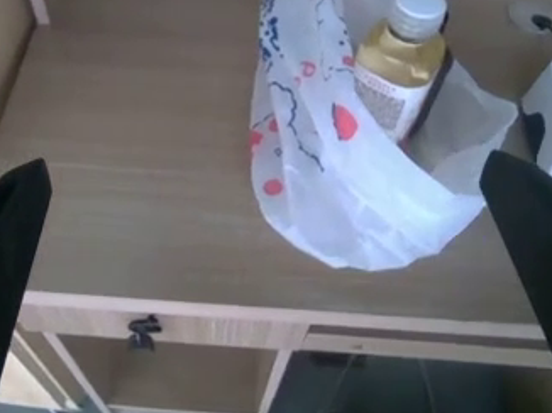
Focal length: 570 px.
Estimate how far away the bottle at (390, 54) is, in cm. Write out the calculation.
Actual span: about 6.1 cm
Endpoints: (363, 42), (435, 75)
Span in the image = sqrt((435 - 363)^2 + (75 - 42)^2) = 79 px
Depth = focal length * actual span / span in the image = 570 * 6.1 / 79 = 44.0 cm
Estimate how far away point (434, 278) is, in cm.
48.4
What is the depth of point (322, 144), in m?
0.448
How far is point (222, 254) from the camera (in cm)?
49.4
